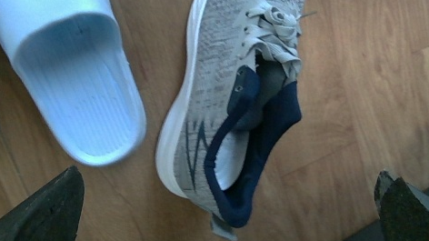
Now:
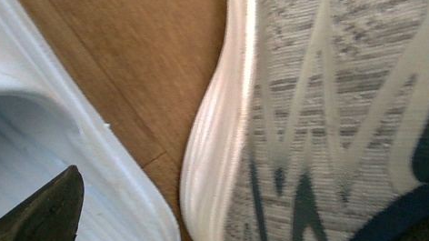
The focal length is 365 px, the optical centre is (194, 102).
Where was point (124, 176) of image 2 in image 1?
[131, 82]
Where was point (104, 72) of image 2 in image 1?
[133, 40]
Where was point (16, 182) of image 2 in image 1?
[84, 71]
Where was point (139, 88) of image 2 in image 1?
[145, 52]
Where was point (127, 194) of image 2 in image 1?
[131, 88]
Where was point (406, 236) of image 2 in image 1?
on the gripper
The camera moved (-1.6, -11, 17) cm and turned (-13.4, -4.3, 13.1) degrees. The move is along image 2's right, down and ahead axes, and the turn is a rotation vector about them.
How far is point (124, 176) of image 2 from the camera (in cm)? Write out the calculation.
In image 1: (131, 82)
Lens distortion: small
Corrected for the turn = (131, 82) rotated by (13.4, 4.3, -13.1) degrees = (144, 7)
Shift in y = 7 - 176 = -169 px
Pixels from centre = 7 - 102 = -95 px
Depth = (focal length × move down - pixels from centre × move ahead) / shift = (365 × (-11) - (-95) × 17) / (-169) = (-4015 - (-1615)) / (-169) = -2400 / (-169) = 14.2 cm
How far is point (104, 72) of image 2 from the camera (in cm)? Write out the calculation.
In image 1: (133, 40)
Lens distortion: small
Corrected for the turn = (133, 40) rotated by (13.4, 4.3, -13.1) degrees = (134, -38)
Shift in y = -38 - 72 = -110 px
Pixels from centre = -38 - 102 = -140 px
Depth = (focal length × move down - pixels from centre × move ahead) / shift = (365 × (-11) - (-140) × 17) / (-110) = (-4015 - (-2380)) / (-110) = -1635 / (-110) = 14.9 cm
